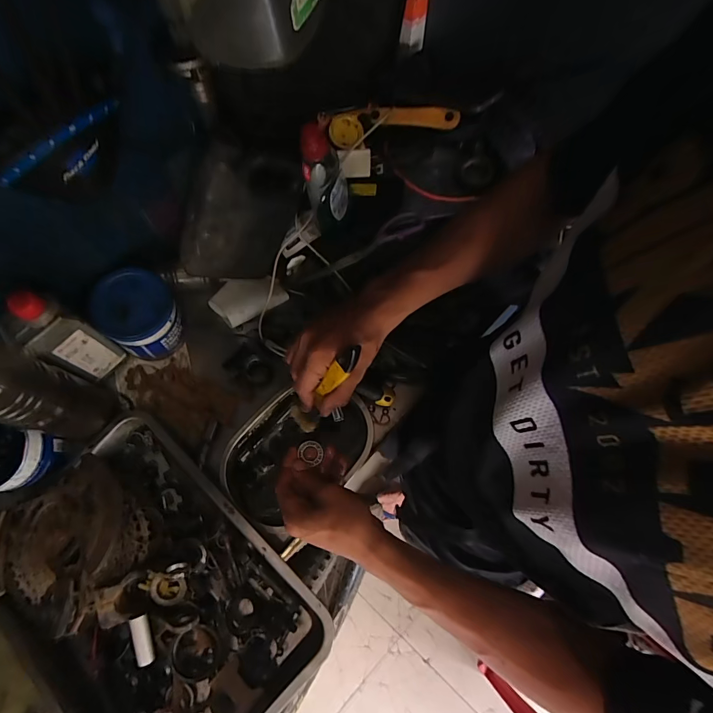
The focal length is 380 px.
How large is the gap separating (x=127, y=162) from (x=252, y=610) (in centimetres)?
55.5

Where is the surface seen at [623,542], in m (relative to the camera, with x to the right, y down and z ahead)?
(0.152, 0.108, 0.225)

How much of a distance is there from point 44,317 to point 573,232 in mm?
516

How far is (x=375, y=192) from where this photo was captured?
1.948 feet

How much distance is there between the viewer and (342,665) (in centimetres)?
112.4

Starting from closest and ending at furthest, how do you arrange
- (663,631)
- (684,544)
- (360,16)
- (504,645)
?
(684,544) < (663,631) < (504,645) < (360,16)

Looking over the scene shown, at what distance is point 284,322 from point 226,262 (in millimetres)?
119

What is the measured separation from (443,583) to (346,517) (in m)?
0.11

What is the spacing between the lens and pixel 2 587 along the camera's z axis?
1.278 feet

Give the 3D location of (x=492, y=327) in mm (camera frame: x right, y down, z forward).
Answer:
(195, -39, 587)

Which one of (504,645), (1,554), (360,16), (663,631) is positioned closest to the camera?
(663,631)

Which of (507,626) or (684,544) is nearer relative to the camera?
(684,544)

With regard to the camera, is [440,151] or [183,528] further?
[440,151]

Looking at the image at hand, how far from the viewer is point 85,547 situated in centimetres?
39.4

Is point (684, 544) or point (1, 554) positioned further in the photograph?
point (1, 554)

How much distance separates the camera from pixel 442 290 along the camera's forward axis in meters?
0.44

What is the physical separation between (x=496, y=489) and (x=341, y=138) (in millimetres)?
534

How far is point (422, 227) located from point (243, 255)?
0.837 feet

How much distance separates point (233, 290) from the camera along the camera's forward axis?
57.3 cm

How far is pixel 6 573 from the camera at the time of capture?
40.8cm

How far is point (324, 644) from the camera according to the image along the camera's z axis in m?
0.38

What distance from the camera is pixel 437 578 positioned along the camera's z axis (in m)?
0.35

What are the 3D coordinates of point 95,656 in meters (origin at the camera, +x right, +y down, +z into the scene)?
(-0.321, 0.369, 0.410)
